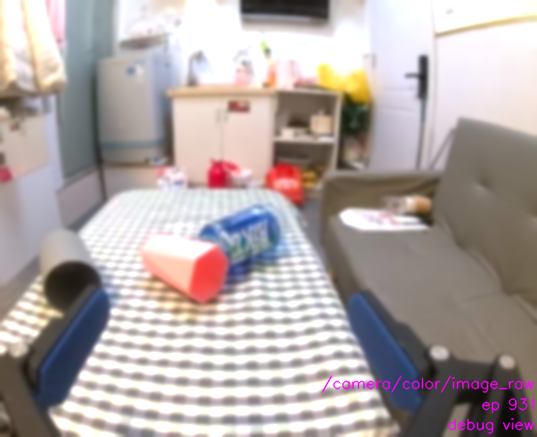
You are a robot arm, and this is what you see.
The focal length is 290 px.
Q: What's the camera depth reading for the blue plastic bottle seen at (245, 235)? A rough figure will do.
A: About 36 cm
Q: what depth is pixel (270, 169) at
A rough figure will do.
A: About 195 cm
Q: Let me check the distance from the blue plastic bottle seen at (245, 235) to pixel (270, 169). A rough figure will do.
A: About 163 cm
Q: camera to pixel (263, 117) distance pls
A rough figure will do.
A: About 190 cm
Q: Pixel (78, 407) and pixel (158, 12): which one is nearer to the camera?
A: Pixel (78, 407)
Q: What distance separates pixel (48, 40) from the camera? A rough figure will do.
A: About 75 cm
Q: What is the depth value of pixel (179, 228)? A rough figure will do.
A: About 48 cm
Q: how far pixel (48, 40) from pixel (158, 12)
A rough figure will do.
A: About 150 cm
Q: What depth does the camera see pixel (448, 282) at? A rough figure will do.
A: About 70 cm
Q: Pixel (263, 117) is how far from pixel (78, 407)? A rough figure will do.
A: About 194 cm
